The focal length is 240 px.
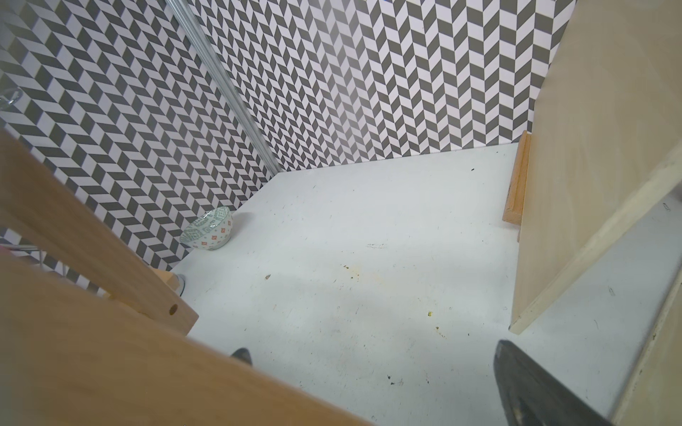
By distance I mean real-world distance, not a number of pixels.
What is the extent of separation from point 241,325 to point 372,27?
54.2cm

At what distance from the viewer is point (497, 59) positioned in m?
0.418

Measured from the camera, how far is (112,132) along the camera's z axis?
20.15 inches

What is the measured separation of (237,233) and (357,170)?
327 millimetres

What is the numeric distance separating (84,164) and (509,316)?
0.764m

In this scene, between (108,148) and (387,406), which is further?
(108,148)

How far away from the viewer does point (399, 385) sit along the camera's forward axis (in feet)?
0.746

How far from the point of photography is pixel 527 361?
0.076 metres

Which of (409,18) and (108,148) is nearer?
(409,18)

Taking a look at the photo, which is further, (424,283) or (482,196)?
(482,196)

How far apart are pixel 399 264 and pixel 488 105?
0.353 m

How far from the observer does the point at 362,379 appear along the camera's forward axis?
24.2 cm

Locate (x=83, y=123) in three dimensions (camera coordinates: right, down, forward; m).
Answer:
(-0.537, -0.180, 0.476)

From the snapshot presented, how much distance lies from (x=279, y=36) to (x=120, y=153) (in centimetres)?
42.8

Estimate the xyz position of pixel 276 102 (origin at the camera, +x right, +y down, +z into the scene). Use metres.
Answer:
(-0.208, -0.301, 0.654)

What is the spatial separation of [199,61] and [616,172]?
83.4 centimetres

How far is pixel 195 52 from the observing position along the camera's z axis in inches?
24.57

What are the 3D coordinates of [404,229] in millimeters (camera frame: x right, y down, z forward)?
(84, 16, 385)

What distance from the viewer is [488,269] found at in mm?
285

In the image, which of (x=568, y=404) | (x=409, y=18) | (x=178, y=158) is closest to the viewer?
(x=568, y=404)

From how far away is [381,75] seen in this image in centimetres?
50.7

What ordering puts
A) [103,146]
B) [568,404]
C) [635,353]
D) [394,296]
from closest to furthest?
[568,404] < [635,353] < [394,296] < [103,146]

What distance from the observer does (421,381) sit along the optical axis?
224 mm
